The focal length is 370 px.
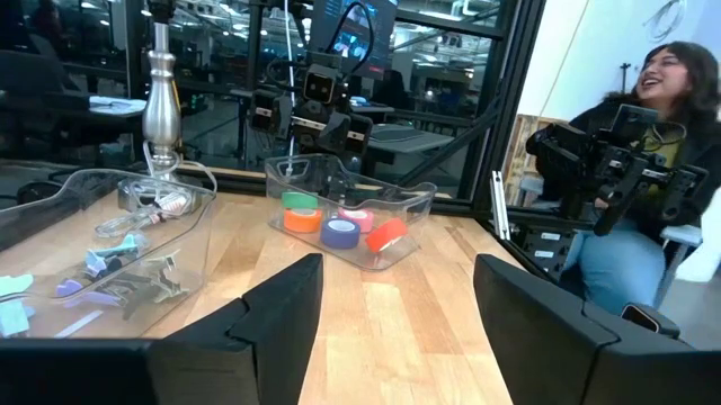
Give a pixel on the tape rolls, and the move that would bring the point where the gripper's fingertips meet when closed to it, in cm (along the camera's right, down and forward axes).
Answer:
[338, 224], offset (-5.0, 1.0, 47.0)

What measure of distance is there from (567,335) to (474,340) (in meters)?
0.37

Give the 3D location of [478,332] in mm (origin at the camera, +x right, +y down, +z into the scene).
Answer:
(130, 144, 414)

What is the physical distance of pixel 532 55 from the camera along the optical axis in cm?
70.4

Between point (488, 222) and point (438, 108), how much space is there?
9.716 feet

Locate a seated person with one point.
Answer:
(635,268)

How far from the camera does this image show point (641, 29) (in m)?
2.95

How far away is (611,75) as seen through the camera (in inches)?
125.01

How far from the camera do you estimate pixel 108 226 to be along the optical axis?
50.6 cm

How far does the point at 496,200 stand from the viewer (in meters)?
0.76

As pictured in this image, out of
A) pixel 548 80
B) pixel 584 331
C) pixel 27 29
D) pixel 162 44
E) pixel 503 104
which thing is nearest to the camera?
pixel 584 331

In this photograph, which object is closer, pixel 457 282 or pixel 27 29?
pixel 457 282

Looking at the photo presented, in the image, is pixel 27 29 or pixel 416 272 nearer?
pixel 416 272

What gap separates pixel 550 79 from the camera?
3290 millimetres

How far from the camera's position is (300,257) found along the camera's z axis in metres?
0.53

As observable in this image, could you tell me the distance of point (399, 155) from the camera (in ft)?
3.83

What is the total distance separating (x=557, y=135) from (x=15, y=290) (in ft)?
3.10

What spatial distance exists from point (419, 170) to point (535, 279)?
0.69m

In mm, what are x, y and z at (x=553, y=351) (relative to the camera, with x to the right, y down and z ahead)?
(36, 27, 68)
